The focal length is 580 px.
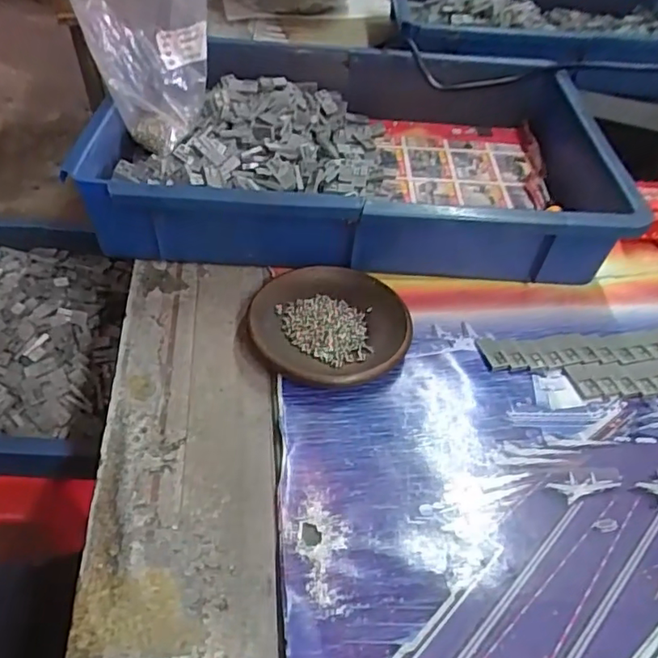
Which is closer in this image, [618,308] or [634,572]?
[634,572]

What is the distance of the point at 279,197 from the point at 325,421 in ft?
0.517

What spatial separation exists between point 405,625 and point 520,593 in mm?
65

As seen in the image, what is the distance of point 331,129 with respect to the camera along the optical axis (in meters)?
0.595

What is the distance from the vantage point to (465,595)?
0.301m

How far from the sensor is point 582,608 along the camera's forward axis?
301mm

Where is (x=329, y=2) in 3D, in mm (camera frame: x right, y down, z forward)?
(1, -493, 878)

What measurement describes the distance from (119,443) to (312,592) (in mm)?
147

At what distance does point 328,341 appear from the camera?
0.404 m

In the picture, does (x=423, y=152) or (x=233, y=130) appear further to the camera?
(x=423, y=152)

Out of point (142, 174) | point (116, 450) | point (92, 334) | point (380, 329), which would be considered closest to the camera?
point (116, 450)

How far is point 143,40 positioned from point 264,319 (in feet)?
0.869

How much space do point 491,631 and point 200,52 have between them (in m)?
0.505

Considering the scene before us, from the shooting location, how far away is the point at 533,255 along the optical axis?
444 millimetres

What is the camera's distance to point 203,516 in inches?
12.71

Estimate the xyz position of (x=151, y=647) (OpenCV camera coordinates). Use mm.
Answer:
(-84, 151, 276)

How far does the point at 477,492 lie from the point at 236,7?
84.9cm

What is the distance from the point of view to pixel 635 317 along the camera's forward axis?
45.8cm

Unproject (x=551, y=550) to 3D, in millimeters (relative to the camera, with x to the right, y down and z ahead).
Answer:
(124, 123, 323)

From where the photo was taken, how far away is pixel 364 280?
1.453ft

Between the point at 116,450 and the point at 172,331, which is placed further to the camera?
the point at 172,331

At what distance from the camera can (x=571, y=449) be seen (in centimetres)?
36.9

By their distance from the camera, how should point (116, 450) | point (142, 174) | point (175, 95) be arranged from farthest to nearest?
point (175, 95), point (142, 174), point (116, 450)
